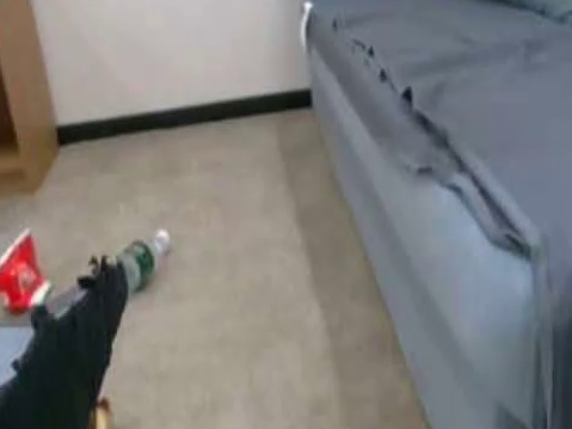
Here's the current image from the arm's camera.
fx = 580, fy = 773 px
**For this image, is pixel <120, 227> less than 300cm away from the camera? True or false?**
True.

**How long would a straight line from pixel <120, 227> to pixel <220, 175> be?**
0.311m.

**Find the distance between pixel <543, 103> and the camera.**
0.775m.

